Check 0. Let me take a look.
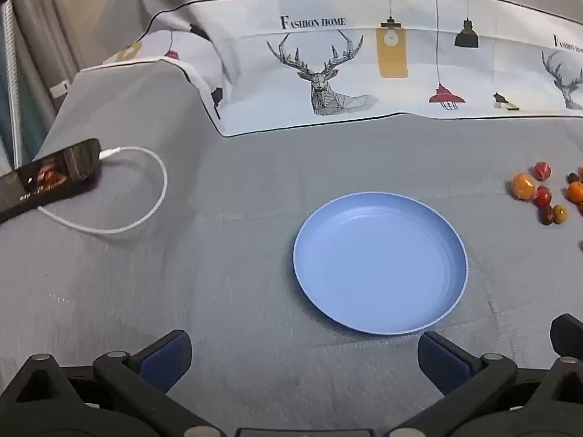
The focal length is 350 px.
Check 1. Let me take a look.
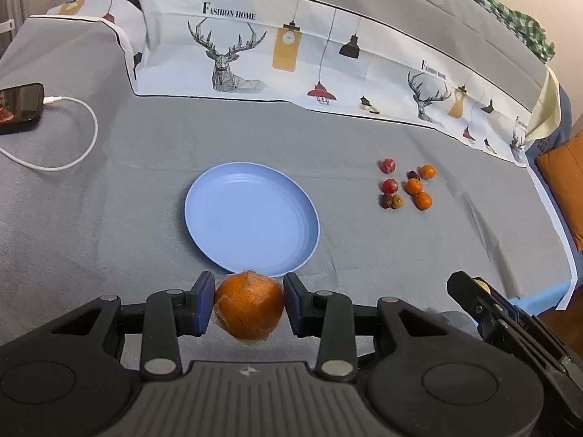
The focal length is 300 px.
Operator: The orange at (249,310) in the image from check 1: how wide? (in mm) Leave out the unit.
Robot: 30
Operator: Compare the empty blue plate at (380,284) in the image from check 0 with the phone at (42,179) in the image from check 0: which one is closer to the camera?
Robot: phone
